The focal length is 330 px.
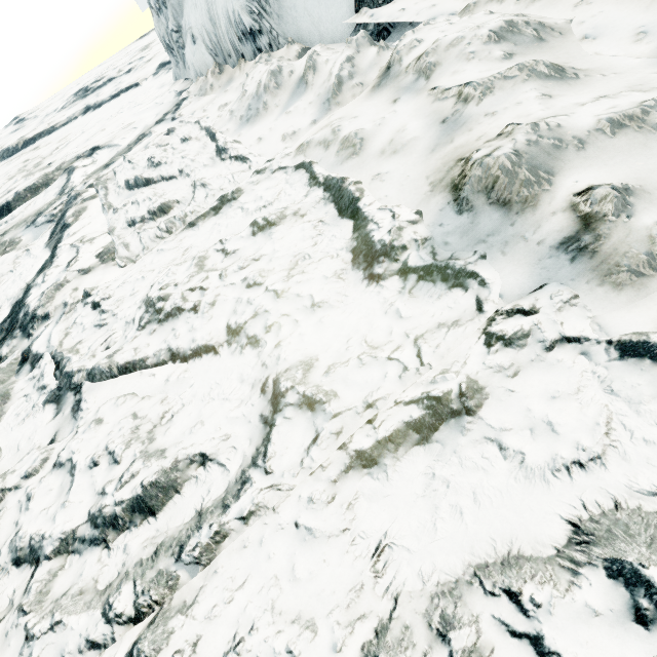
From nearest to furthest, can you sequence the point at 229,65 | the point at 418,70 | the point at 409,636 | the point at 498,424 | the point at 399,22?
1. the point at 409,636
2. the point at 498,424
3. the point at 418,70
4. the point at 399,22
5. the point at 229,65

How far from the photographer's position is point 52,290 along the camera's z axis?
764 cm

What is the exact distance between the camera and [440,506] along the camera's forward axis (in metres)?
3.01

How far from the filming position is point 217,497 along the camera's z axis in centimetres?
378

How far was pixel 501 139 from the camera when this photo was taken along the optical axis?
4402 millimetres

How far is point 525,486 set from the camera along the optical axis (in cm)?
289

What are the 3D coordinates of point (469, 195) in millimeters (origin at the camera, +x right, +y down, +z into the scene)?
(1893, -1783, 4406)

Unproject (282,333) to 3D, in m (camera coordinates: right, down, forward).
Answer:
(-0.66, 0.07, 4.76)

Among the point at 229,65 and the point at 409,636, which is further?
the point at 229,65

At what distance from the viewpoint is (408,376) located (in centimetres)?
376

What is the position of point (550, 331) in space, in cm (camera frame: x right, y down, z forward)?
(230, 3, 339)

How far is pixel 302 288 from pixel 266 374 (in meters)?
1.42

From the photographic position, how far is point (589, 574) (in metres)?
2.36

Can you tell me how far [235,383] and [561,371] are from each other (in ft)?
12.7

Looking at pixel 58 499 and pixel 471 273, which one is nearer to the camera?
pixel 471 273

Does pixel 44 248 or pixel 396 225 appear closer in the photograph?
pixel 396 225

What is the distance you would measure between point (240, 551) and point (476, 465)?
2.52 m

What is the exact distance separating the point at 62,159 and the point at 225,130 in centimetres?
1027

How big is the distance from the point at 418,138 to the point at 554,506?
5659 millimetres

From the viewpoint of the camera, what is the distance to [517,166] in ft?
13.3

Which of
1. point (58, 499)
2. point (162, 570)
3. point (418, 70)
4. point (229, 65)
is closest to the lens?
point (162, 570)

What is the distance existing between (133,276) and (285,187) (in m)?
3.70

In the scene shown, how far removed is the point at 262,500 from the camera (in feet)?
11.6
